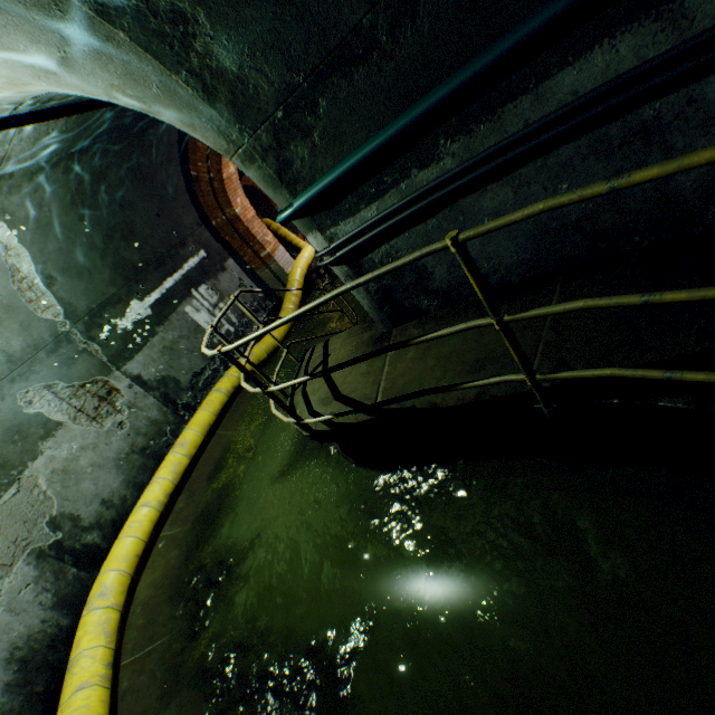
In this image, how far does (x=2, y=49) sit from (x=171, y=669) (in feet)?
17.2

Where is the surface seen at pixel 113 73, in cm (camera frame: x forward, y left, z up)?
(245, 167, 195)

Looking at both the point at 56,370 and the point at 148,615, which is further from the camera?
the point at 56,370

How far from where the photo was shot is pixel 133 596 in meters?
4.50

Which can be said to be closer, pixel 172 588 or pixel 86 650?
pixel 86 650

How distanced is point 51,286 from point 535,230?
6.56m

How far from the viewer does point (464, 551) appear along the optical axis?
287cm

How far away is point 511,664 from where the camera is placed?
2227 mm

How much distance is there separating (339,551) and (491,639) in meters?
1.64

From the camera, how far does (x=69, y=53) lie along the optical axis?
2295mm

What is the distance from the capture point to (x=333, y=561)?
3568 mm

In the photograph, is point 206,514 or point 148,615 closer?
point 148,615

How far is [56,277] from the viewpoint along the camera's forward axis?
5.46 metres

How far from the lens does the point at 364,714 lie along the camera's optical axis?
2508 mm

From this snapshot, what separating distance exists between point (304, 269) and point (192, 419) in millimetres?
4889

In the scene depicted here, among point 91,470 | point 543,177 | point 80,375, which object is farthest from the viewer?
point 80,375

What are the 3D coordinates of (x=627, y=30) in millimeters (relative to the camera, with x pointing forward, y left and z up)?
(1873, -1414, 1712)

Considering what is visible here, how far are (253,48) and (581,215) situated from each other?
257cm

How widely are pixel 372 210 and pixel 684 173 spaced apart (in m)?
2.11

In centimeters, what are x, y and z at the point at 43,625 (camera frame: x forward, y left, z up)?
(381, 336, -285)

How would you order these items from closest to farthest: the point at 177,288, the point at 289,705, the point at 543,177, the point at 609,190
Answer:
1. the point at 609,190
2. the point at 543,177
3. the point at 289,705
4. the point at 177,288

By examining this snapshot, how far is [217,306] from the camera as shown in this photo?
8.25 metres

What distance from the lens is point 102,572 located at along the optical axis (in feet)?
14.6
